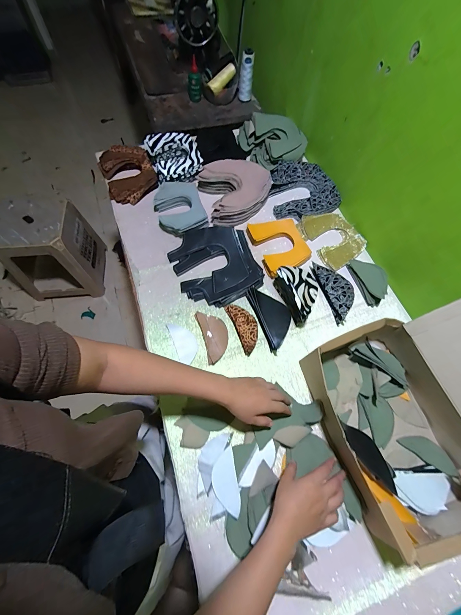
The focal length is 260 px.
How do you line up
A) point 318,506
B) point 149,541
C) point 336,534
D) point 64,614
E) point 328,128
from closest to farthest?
1. point 64,614
2. point 149,541
3. point 318,506
4. point 336,534
5. point 328,128

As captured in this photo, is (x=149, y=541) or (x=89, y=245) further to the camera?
(x=89, y=245)

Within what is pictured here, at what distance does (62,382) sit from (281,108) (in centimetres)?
99.0

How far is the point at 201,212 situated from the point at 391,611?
820 millimetres

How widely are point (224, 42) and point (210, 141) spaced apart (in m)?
0.382

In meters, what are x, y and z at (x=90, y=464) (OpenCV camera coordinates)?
(-0.127, 0.142, 0.237)

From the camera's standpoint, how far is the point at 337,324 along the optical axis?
1.995 ft

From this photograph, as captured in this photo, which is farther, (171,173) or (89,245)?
(89,245)

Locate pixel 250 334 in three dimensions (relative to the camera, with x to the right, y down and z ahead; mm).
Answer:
(43, 58, 570)

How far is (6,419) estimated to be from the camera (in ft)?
0.650

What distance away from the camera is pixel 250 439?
0.486m

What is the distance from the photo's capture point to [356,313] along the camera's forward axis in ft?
2.050

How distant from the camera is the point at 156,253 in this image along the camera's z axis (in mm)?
651

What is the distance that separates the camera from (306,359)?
52.5 cm

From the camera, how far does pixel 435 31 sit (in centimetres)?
42.2

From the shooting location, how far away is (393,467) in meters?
0.483

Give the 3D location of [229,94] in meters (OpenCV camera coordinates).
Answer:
(-0.002, -0.710, 0.875)

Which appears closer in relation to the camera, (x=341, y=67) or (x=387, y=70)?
(x=387, y=70)

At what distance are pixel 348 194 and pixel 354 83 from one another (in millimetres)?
234

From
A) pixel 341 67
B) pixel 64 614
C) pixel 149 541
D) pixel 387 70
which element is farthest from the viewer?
pixel 341 67

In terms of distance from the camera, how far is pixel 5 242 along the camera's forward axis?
104.5 cm

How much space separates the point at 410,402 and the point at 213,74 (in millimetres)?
1081

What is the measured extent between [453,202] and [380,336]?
0.958 ft
